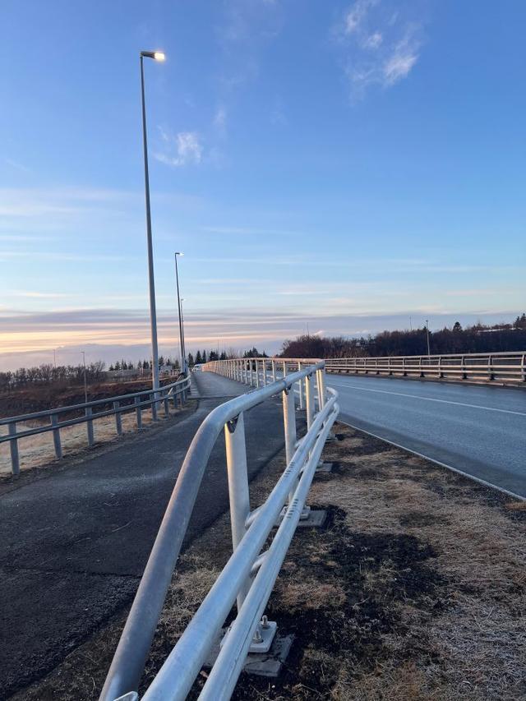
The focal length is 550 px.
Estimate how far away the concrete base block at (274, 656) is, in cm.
301.8
